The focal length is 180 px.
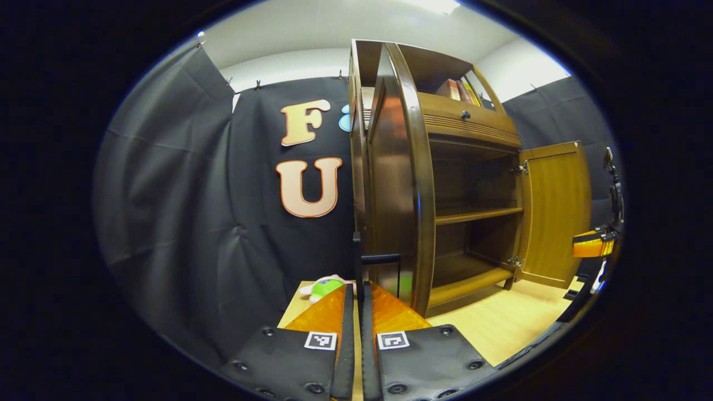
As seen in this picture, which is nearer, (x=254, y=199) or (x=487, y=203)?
(x=487, y=203)

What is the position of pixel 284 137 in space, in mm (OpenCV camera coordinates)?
(-375, -400, 843)

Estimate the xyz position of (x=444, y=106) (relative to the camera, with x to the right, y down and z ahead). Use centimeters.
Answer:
(24.9, -30.4, 38.1)

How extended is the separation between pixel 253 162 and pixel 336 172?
18.73 inches

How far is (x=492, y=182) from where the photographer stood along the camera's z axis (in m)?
0.575

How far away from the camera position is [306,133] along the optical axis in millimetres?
844

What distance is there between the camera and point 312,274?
3.069 feet

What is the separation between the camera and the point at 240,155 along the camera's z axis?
0.798 m

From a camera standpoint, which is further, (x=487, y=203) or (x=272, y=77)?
(x=272, y=77)

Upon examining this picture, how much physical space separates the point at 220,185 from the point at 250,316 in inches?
30.59

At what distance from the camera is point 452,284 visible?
1.581 ft

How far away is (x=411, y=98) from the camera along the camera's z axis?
125 millimetres

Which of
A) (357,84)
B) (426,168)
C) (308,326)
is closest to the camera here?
(308,326)

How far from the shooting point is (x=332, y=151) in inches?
33.77

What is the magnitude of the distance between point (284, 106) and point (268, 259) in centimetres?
101.4

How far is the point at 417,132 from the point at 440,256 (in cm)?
83.3

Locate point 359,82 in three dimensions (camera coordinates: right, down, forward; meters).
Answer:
(0.013, -0.377, 0.384)

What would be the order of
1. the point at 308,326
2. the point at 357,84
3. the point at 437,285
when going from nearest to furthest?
the point at 308,326, the point at 357,84, the point at 437,285

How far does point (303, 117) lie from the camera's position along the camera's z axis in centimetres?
84.1

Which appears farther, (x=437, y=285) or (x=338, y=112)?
(x=338, y=112)

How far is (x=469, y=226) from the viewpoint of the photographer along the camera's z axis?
76.7cm

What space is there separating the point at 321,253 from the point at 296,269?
0.645 ft

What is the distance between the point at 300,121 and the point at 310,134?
11.8cm
